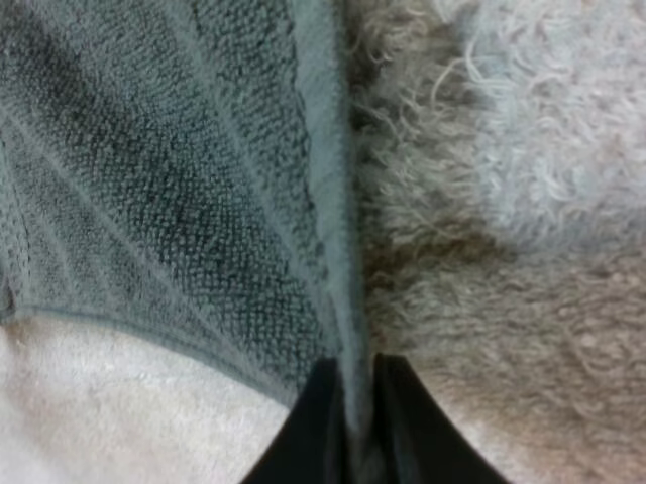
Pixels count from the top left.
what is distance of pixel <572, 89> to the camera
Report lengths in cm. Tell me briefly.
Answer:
The camera's distance to pixel <572, 89> comes out to 10.6 centimeters.
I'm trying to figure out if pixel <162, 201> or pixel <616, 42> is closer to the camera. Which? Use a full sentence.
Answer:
Checking pixel <162, 201> against pixel <616, 42>, the one with less depth is pixel <616, 42>.
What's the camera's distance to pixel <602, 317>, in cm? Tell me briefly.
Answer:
Pixel <602, 317> lies at roughly 11.4 centimeters from the camera.
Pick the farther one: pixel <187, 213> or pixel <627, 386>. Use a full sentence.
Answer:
From the camera's viewpoint, the farther of pixel <187, 213> and pixel <627, 386> is pixel <187, 213>.
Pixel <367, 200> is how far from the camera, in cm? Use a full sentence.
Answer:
From where the picture was taken, pixel <367, 200> is about 12.9 centimeters away.
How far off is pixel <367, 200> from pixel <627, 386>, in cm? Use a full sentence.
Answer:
A string stretched from pixel <627, 386> to pixel <367, 200> would measure 6.1 centimeters.
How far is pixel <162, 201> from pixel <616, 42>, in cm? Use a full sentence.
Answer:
A string stretched from pixel <162, 201> to pixel <616, 42> would measure 10.7 centimeters.
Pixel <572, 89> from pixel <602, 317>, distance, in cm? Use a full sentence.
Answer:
The vector from pixel <572, 89> to pixel <602, 317> has a length of 4.2 centimeters.
